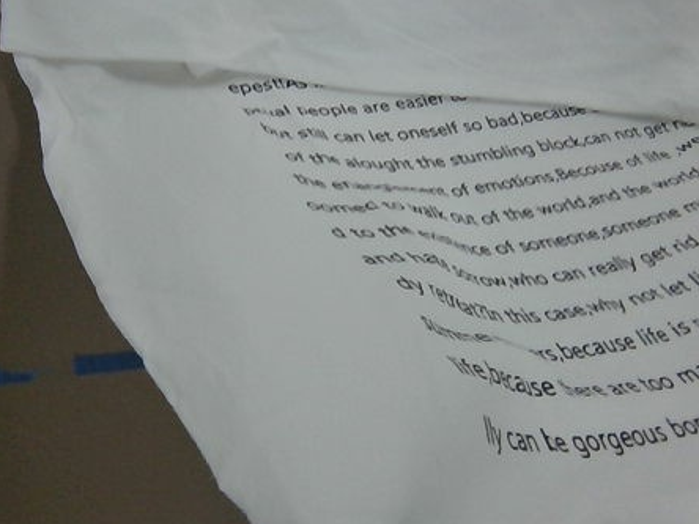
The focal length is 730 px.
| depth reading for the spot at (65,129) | 355 mm |
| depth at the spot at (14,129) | 357 mm |
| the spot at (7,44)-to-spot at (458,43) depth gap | 60 mm |
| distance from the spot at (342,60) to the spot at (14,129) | 172 mm |
